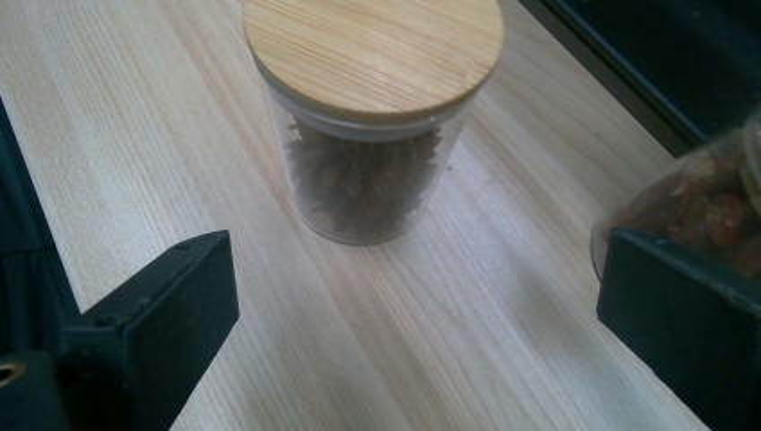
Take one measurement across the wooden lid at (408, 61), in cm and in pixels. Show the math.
True size ≈ 5.7 cm
Opposite edges: (257, 61), (496, 61)
Size in pixels = 496 − 257 = 239 px
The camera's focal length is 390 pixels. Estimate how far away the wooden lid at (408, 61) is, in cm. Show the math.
Depth = focal length × true size / size in pixels = 390 × 5.7 / 239 = 9.3 cm
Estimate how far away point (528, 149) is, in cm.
19.2
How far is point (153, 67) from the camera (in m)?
0.191
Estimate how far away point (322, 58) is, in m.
0.091
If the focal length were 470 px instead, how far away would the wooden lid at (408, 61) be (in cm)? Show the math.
Depth = focal length × true size / size in pixels = 470 × 5.7 / 239 = 11.2 cm
